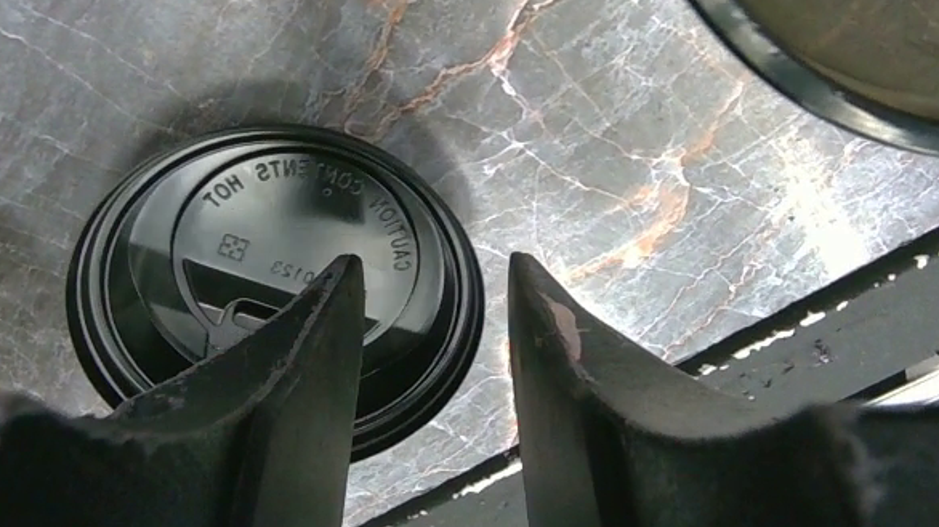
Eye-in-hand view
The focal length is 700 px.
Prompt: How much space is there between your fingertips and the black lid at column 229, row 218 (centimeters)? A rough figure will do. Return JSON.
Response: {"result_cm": 5}

